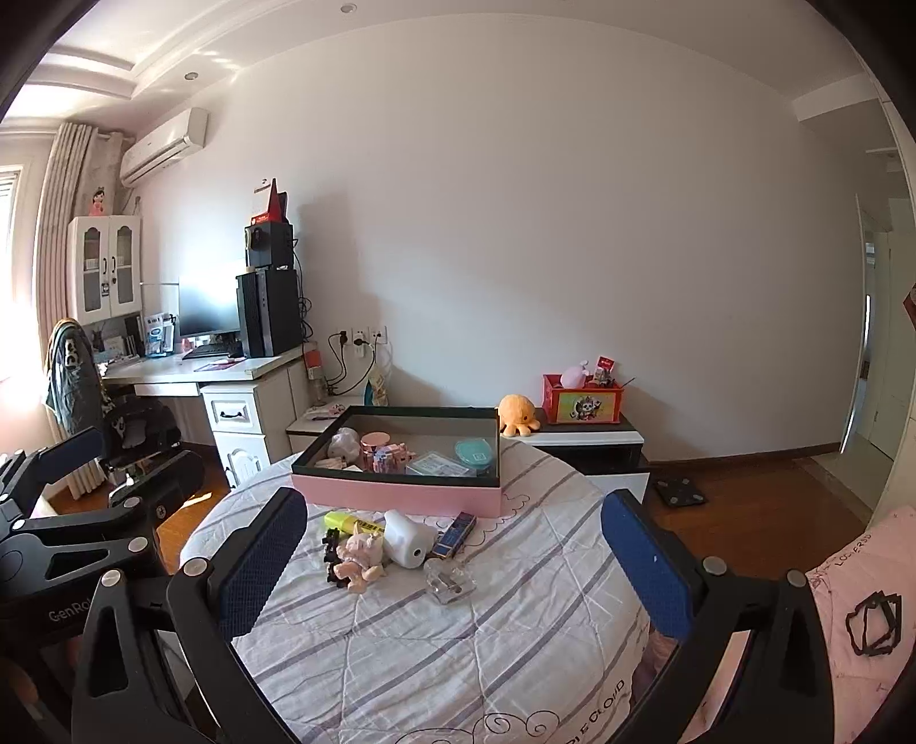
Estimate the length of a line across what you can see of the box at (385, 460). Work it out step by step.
Actual span ≈ 29.6 cm
Opposite edges: (298, 458), (499, 463)
Apparent span = √((499 − 298)² + (463 − 458)²) = 201 px
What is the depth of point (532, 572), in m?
0.33
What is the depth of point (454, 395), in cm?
168.7
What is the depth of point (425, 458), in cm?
50.9
